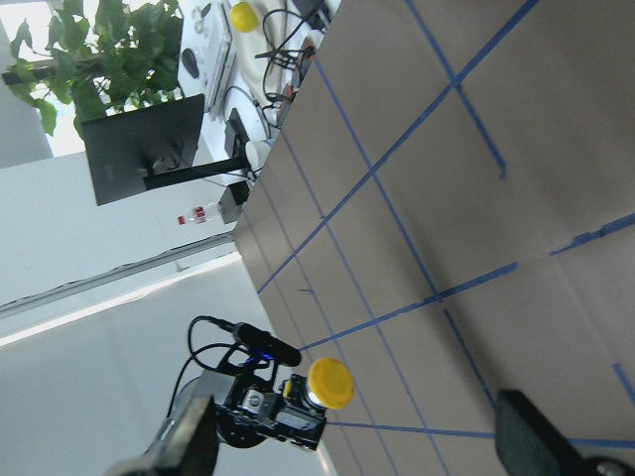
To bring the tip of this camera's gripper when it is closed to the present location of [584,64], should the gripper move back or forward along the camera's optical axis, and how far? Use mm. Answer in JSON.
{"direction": "forward", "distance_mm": 282}

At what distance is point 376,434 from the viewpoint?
1146 mm

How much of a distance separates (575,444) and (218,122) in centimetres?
133.6

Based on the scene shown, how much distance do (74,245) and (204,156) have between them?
49.92 inches

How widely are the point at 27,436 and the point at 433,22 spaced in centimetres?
243.8

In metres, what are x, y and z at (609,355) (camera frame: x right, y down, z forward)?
(0.328, 0.133, 0.520)

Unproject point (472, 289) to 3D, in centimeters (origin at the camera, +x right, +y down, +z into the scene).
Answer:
(22.5, 7.5, 67.9)

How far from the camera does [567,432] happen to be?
610mm

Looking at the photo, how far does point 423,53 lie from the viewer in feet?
2.018

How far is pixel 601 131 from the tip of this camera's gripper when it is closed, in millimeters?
424

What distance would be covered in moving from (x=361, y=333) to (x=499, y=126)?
0.612 m

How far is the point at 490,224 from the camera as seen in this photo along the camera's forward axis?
1.998 feet

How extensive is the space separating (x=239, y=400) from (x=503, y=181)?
399mm

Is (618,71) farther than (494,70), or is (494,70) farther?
(494,70)

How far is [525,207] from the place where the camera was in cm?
55.4

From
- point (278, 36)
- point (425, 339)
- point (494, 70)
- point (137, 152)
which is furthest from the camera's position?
point (137, 152)

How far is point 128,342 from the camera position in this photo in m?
2.366

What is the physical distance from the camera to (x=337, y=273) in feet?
3.423

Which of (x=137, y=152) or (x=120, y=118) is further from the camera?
(x=137, y=152)

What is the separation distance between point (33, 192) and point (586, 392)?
278.5 cm

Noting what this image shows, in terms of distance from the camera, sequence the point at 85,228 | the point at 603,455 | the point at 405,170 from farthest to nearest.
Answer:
the point at 85,228, the point at 405,170, the point at 603,455

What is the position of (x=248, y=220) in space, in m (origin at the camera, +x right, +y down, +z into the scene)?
(-0.226, -0.056, 1.468)

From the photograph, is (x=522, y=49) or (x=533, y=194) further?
(x=533, y=194)

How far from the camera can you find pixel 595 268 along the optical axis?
501 millimetres

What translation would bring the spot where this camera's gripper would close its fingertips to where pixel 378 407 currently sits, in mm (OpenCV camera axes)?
(127, 340, 924)

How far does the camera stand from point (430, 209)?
27.69 inches

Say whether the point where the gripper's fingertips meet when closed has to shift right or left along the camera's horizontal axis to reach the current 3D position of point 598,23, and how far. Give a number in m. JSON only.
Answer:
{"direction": "right", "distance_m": 0.244}
